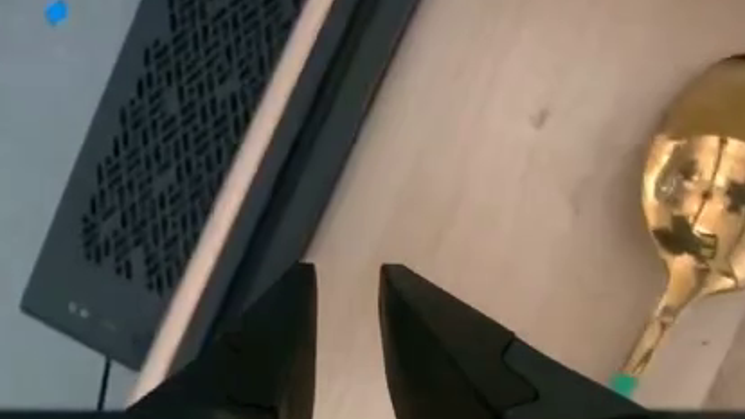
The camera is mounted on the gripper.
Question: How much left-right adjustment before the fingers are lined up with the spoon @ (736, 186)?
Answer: Right: 9.8 centimeters.

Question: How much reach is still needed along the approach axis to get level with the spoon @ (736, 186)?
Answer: Approximately 4.0 centimeters.

